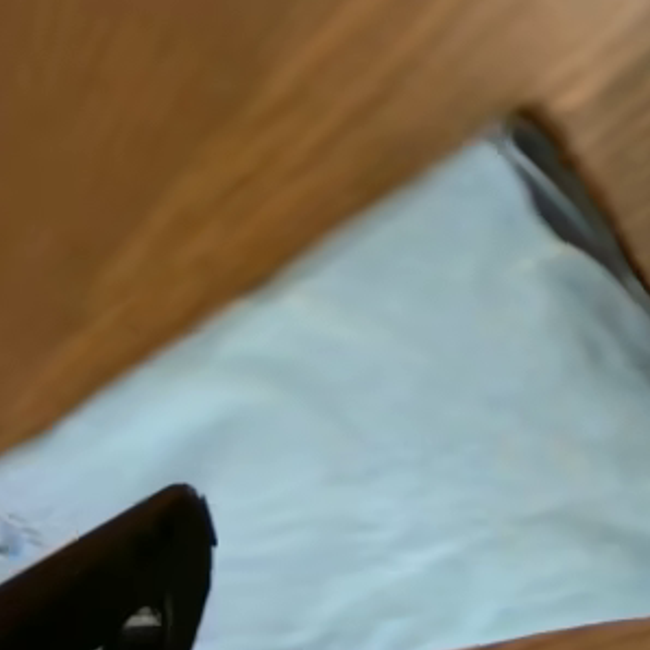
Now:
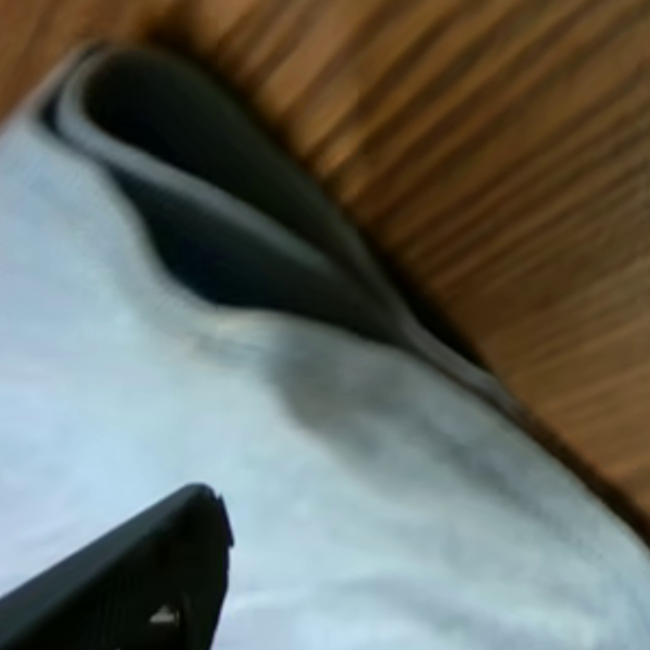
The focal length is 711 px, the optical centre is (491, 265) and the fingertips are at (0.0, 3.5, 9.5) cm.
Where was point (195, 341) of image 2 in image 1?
[529, 266]
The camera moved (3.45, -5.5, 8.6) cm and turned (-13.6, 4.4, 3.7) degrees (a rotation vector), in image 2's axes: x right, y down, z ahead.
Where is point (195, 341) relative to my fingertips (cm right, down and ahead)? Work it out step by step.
Same point in image 1: (529, 266)
Lens distortion: small
Corrected for the turn = (529, 266) rotated by (13.6, -4.4, -3.7) degrees = (469, 93)
Parallax in x = 469 - 195 = 274 px
Pixels from centre = 469 - 491 = -22 px
Depth = (focal length × move right - pixels from centre × move ahead) / parallax = (711 × 3.45 - (-22) × 8.6) / 274 = (2452.95 - (-189.2)) / 274 = 2642.15 / 274 = 9.6 cm
Right of the camera = (x - centre x) × depth / focal length = (195 - 491) × 9.6 / 711 = -4.0 cm
Down from the camera = (y - centre y) × depth / focal length = (341 - 265) × 9.6 / 711 = 1.0 cm
Offset = (right, down, depth) - fingertips = (-4.0, 1.0, 9.6) - (0.0, 3.5, 9.5) = (-4.0, -2.5, 0.1) cm
Would closing now pinch that exact spot? no
